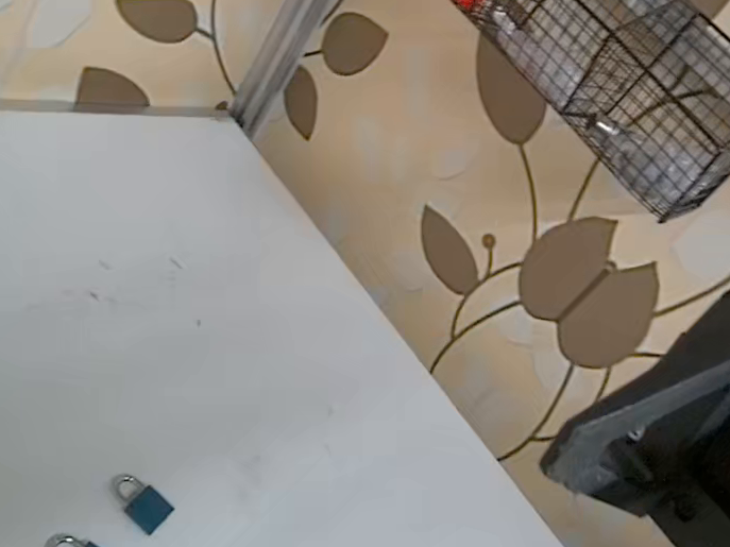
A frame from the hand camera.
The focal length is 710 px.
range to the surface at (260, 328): 688 mm
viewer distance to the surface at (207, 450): 559 mm
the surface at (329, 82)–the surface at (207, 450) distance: 513 mm
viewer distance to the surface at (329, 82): 919 mm
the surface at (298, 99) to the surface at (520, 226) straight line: 349 mm
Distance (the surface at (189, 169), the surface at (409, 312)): 306 mm
